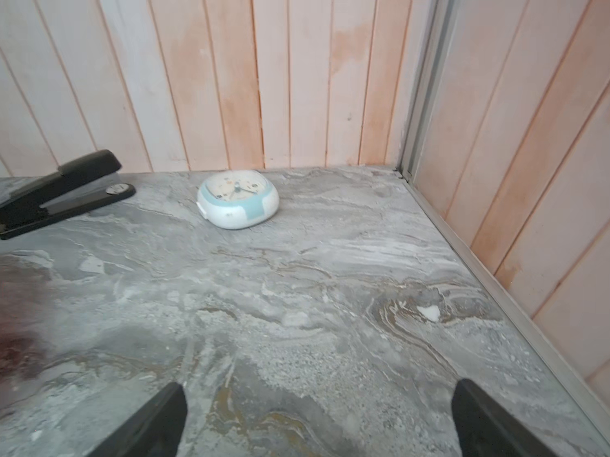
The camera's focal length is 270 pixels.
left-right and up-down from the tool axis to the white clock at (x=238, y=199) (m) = left: 0.094, down: 0.024
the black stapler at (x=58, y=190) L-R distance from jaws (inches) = left: 12.8
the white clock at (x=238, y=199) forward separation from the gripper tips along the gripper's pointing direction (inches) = 10.3
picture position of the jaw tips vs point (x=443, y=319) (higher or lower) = lower
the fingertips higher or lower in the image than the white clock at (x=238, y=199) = lower
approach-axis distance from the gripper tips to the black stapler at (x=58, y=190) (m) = 0.279
